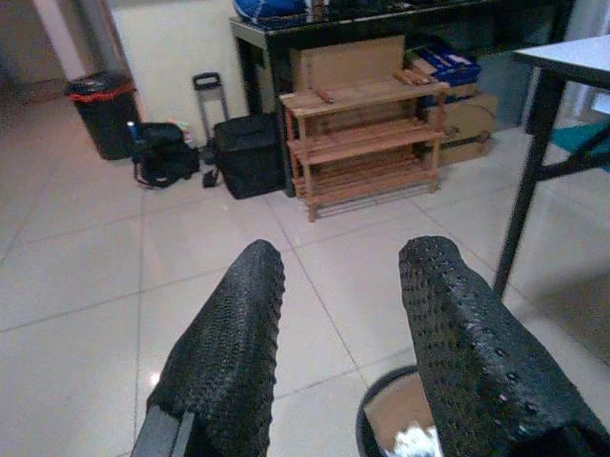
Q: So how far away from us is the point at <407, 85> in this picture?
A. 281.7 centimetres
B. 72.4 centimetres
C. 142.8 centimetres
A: C. 142.8 centimetres
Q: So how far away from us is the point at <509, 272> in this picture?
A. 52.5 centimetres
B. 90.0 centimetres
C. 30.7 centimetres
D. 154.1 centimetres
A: B. 90.0 centimetres
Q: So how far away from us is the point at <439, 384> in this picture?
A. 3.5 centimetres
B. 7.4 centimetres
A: B. 7.4 centimetres
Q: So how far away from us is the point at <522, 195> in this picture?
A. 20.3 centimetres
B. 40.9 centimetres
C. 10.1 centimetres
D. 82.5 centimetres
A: D. 82.5 centimetres
